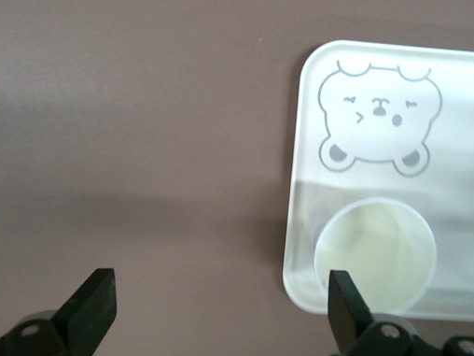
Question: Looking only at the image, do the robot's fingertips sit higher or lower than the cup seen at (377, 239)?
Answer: Lower.

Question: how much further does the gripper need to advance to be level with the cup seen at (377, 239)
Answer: About 13.8 cm.

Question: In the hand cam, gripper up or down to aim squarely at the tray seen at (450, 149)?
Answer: Up.

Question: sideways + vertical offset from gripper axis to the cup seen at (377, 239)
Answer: Right: 12.2 cm; down: 2.3 cm.

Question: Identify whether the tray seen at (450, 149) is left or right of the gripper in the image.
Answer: Right.

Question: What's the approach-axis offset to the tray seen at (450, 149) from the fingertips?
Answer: About 14.0 cm.

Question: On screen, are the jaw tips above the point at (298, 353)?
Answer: Yes.

